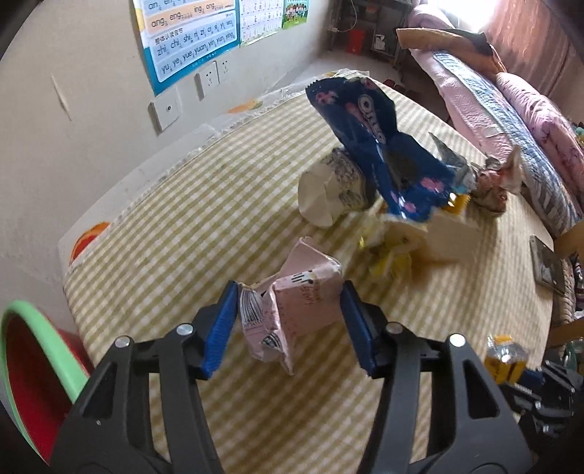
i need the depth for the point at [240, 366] 0.120 meters
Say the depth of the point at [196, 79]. 0.463 meters
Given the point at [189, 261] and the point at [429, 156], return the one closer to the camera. The point at [429, 156]
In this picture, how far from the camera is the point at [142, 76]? 0.303 meters
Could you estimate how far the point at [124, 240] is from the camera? 0.153 meters
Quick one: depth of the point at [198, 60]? 0.430 meters
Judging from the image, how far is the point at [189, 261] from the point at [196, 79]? 0.557 meters
